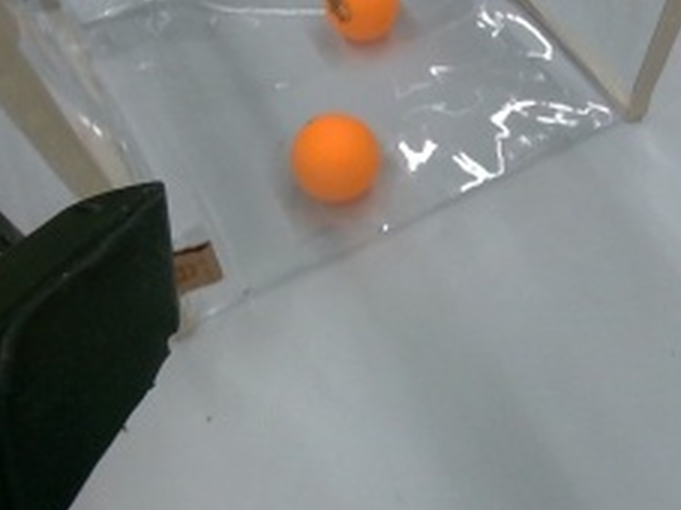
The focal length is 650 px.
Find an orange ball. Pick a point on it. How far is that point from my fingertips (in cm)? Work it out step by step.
Where the fingertips would meet: at (485, 202), depth ≈ 11.2 cm
Orange ball: at (334, 154), depth ≈ 28.2 cm
Forward = object depth - fingertip depth = 28.2 - 11.2 = 17.0 cm
Right of the fingertips ≈ -5.2 cm
Down from the fingertips ≈ -1.1 cm
Straight-line distance = √(forward² + right² + down²) = √(17.0² + (-5.2)² + (-1.1)²) = 17.8 cm
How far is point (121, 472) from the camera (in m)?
0.243
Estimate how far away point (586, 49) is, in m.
0.363
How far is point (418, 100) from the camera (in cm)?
34.4
